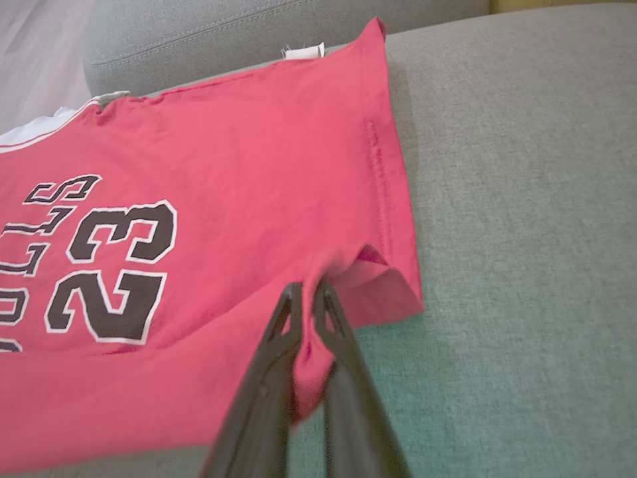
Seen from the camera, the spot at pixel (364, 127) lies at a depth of 198 mm.
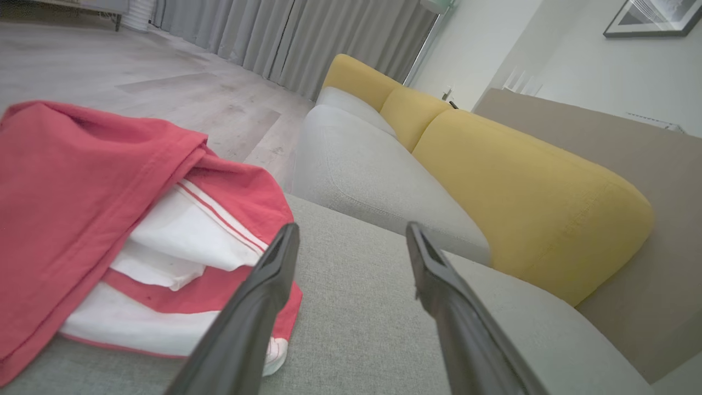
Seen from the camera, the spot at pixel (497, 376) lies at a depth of 53 mm.
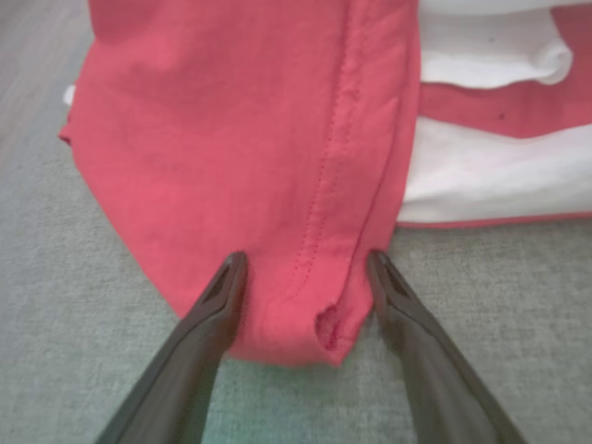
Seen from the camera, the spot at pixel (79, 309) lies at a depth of 115 mm.
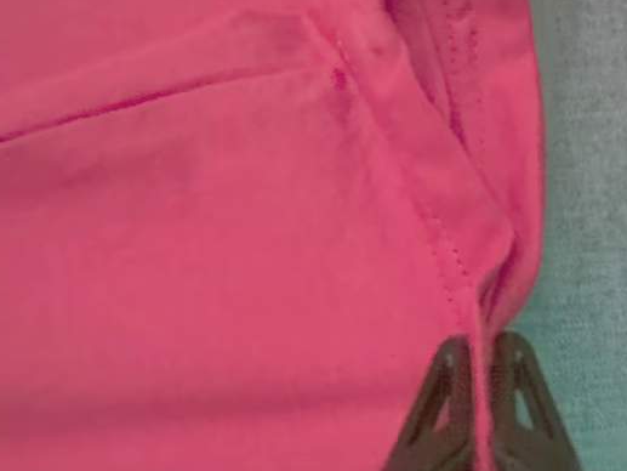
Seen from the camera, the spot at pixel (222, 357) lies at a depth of 123 mm.
